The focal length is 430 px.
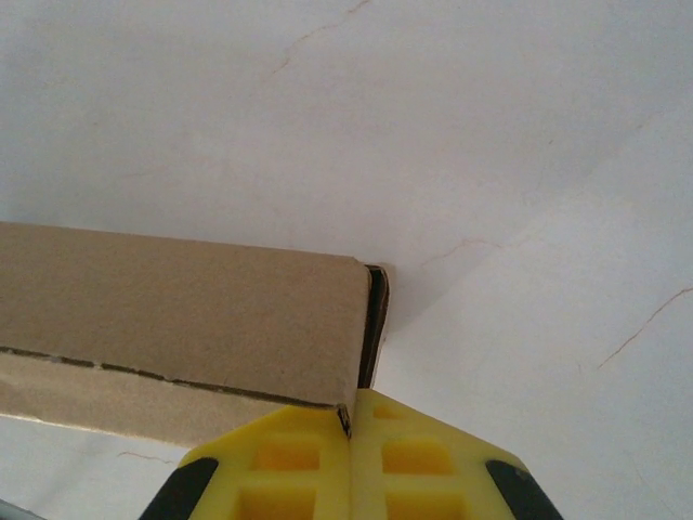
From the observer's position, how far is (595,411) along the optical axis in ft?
0.78

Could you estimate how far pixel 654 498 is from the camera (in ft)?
0.76

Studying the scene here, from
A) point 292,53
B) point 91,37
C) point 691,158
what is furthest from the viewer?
point 91,37

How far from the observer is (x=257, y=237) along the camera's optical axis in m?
0.28

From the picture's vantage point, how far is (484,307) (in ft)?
0.82

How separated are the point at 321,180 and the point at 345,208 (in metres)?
0.02

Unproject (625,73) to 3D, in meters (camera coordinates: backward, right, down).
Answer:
(-0.242, 0.161, -0.107)

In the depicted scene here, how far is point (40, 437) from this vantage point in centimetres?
30.1

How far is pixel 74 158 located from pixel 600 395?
14.81 inches

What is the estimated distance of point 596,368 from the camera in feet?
0.79

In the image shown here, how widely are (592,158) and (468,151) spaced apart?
0.07 m

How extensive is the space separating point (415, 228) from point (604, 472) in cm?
17.5

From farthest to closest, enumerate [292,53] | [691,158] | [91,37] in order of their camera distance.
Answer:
[91,37] > [292,53] > [691,158]

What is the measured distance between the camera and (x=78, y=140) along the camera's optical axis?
303 mm

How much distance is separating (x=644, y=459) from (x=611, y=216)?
137 millimetres

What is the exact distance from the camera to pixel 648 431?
23.4 cm

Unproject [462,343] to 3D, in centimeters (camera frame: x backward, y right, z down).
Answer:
(-25.3, 7.0, 5.0)

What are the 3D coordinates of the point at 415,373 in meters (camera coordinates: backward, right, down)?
(-0.257, 0.043, 0.068)

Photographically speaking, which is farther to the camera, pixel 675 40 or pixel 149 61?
pixel 149 61

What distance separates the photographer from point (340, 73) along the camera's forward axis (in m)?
0.27

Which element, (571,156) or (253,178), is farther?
(253,178)

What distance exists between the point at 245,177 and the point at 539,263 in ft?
0.62

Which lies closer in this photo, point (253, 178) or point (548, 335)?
point (548, 335)
